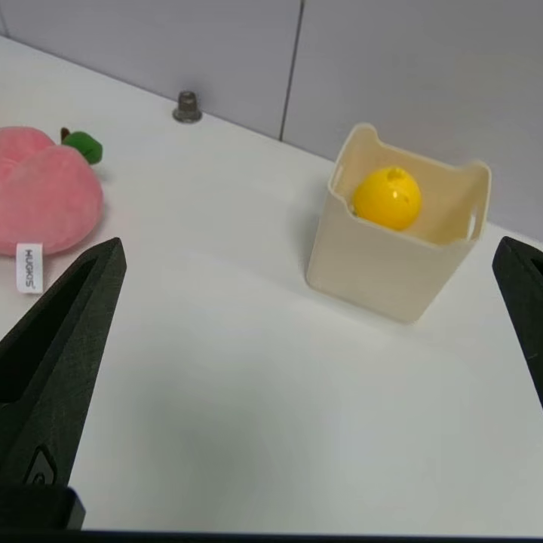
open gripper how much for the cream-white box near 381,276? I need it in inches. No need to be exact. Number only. 4
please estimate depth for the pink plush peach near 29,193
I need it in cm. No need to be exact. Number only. 40
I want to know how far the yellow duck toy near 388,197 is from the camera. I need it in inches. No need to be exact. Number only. 15
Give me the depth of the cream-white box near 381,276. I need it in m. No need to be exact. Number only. 0.41
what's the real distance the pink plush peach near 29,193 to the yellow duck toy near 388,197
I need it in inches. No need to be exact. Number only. 11
